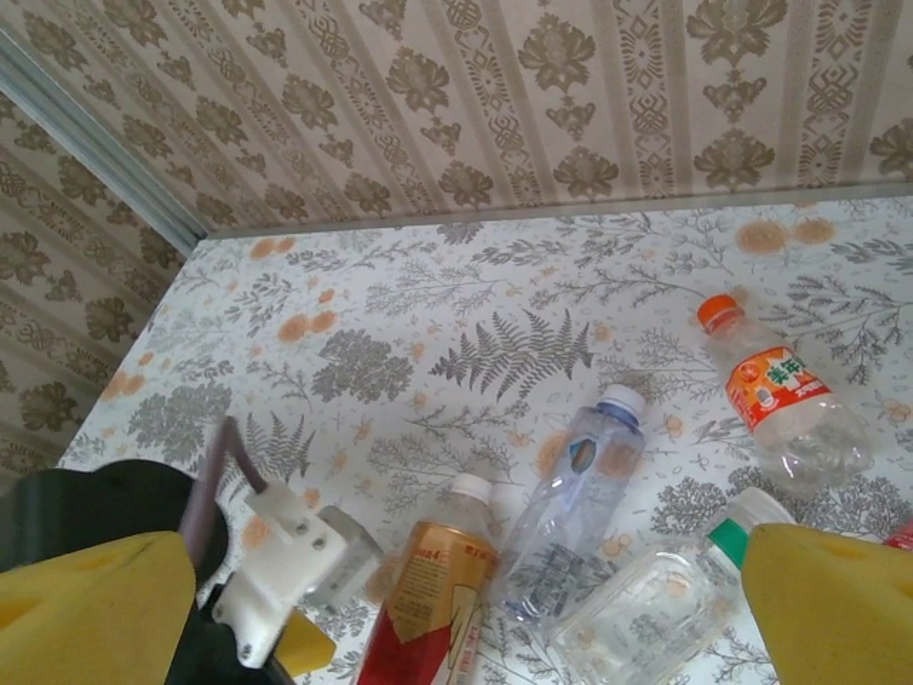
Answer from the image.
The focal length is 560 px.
1. Turn the picture upside down. Is the orange-cap bottle at x=778, y=398 now to the right or left of the blue bottle at x=578, y=471?
left
2. Gripper yanks the blue bottle at x=578, y=471 sideways, camera view: which way does it go, right or left?
left
3. From the camera's view, which side of the orange-cap bottle at x=778, y=398, right or left, is farther from the gripper?
right
